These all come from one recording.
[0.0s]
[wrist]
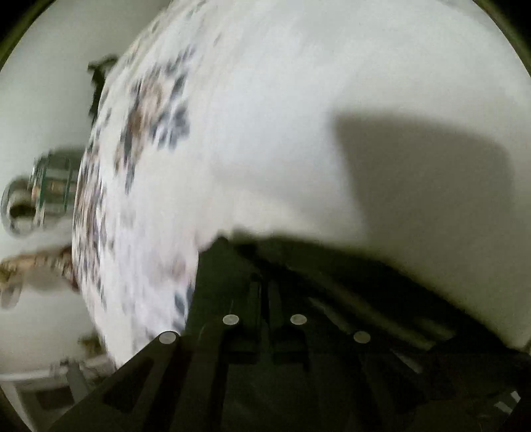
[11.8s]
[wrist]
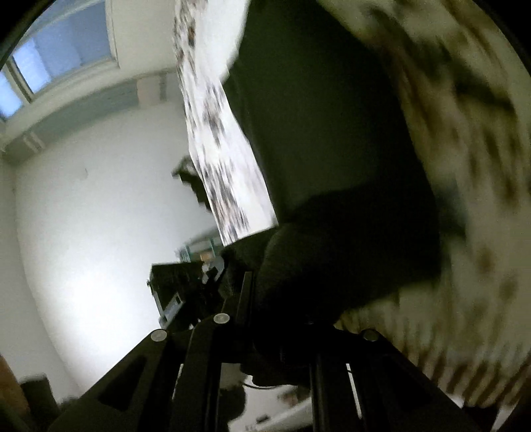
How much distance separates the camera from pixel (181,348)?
2.6 inches
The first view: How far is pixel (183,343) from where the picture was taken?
2.7 inches
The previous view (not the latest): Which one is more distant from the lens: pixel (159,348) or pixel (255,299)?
pixel (255,299)
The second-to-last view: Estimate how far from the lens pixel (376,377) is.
1.8 inches
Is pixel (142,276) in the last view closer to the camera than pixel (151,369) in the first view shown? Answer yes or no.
no
